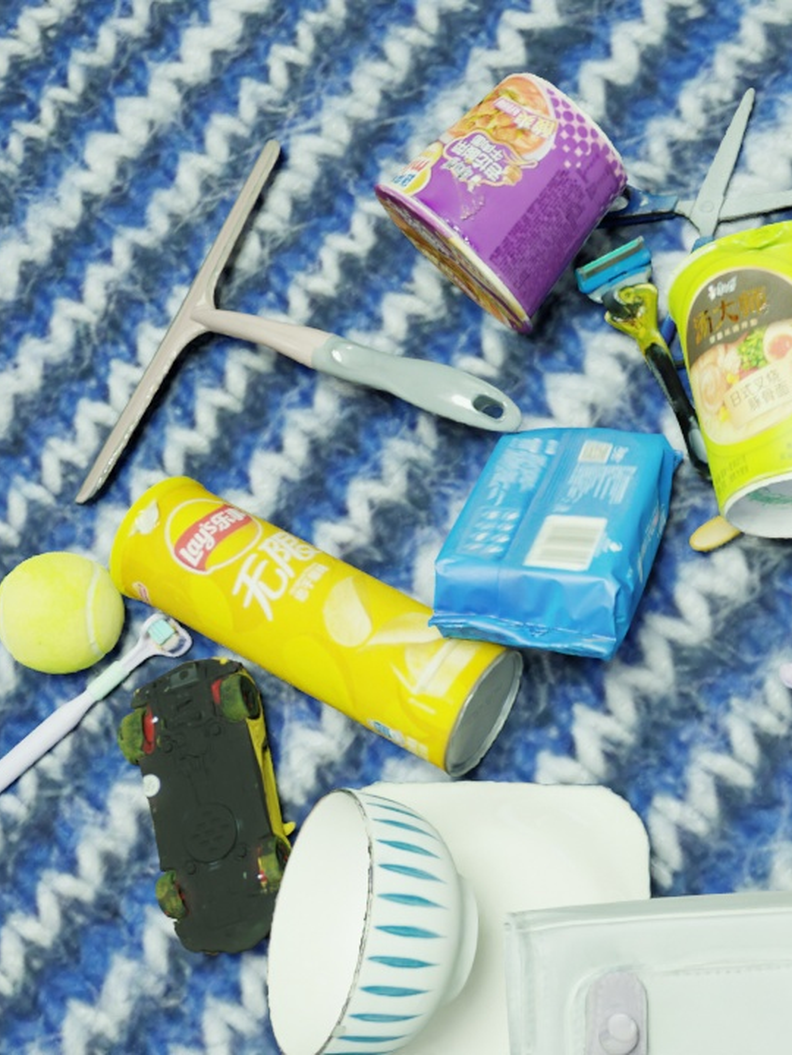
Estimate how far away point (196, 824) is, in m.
0.665
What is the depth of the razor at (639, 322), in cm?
70.2
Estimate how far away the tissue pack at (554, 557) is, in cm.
66.3
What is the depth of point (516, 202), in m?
0.659
